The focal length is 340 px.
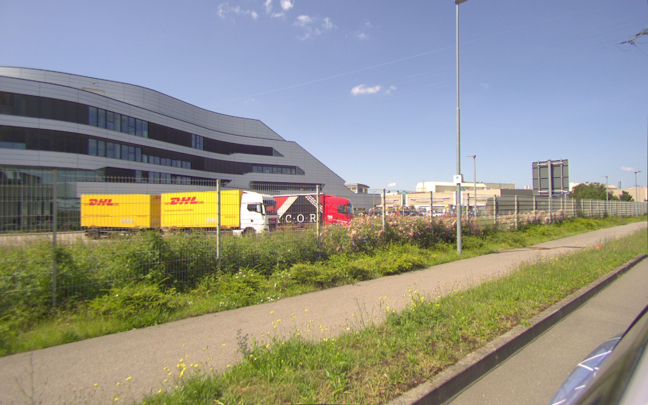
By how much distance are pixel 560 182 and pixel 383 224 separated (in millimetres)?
19944

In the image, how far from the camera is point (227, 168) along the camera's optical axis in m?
73.9

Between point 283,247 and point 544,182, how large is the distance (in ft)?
76.9

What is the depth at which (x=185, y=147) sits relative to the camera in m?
63.4

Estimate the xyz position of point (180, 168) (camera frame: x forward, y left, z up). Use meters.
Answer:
(62.30, 25.85, 5.34)

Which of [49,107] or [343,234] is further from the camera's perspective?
[49,107]

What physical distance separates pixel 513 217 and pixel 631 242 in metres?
4.95

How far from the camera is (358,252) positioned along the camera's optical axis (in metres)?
9.08

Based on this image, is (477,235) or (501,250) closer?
(501,250)

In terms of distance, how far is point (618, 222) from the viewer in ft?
85.5

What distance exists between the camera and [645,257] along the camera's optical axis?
9101mm

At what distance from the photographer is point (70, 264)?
5.14m

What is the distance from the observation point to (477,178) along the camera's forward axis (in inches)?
893

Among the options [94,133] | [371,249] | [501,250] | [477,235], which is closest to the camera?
[371,249]

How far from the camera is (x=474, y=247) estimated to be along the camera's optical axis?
11.3 m

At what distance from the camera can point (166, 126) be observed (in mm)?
59554

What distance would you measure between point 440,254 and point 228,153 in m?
69.2

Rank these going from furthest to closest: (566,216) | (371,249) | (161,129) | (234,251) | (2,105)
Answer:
1. (161,129)
2. (2,105)
3. (566,216)
4. (371,249)
5. (234,251)

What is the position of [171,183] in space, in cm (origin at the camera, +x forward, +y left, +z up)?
(5386, 2385, 240)

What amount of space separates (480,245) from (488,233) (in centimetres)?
252

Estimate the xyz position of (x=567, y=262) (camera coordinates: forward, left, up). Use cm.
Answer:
(718, -531, -131)

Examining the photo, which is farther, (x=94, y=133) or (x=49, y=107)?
(x=94, y=133)

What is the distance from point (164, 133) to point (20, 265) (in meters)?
59.5
